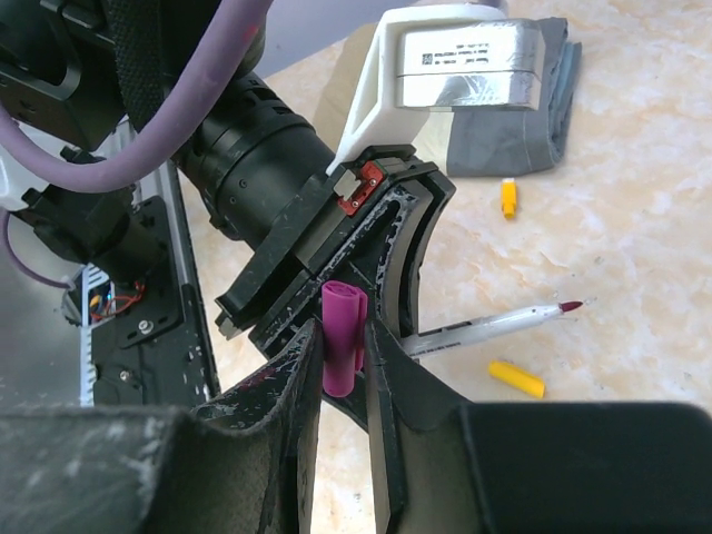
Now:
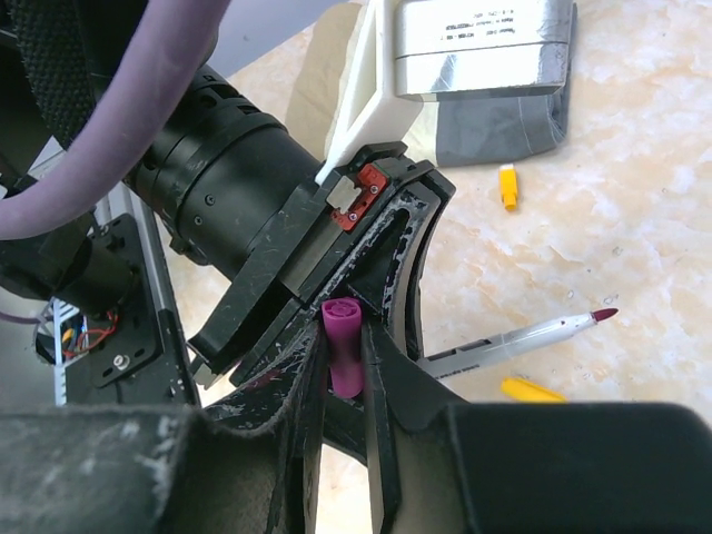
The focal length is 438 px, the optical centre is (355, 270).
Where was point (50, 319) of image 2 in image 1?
[79, 286]
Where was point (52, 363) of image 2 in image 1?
[79, 324]
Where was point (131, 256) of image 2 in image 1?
[160, 234]
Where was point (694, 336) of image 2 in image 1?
[659, 336]
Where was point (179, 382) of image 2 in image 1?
[197, 348]
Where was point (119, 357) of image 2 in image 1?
[144, 322]
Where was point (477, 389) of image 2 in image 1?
[467, 371]
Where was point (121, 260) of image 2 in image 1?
[152, 236]
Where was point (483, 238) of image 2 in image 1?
[482, 241]
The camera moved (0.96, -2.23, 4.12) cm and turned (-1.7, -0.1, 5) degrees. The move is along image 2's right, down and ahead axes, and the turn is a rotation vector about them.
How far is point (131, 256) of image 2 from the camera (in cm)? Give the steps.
In image 1: (160, 234)
Lens distortion: small
Without the rotation = (160, 234) rotated by (1.7, 0.1, -5) degrees = (158, 238)
Parallax in x = 158 - 131 = 27 px
Pixels from centre = 158 - 355 = -197 px
Depth = (focal length · move right - pixels from centre · move ahead) / parallax = (438 · 0.96 - (-197) · 4.12) / 27 = (420.48 - (-811.64)) / 27 = 1232.12 / 27 = 45.6 cm
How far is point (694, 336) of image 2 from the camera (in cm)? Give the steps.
In image 1: (659, 336)
Lens distortion: small
Without the rotation = (659, 336) rotated by (1.7, 0.1, -5) degrees = (663, 296)
Parallax in y = 296 - 336 = -40 px
Pixels from centre = 296 - 270 = 26 px
Depth = (focal length · move down - pixels from centre · move ahead) / parallax = (438 · (-2.23) - 26 · 4.12) / (-40) = (-976.74 - 107.12) / (-40) = -1083.86 / (-40) = 27.1 cm
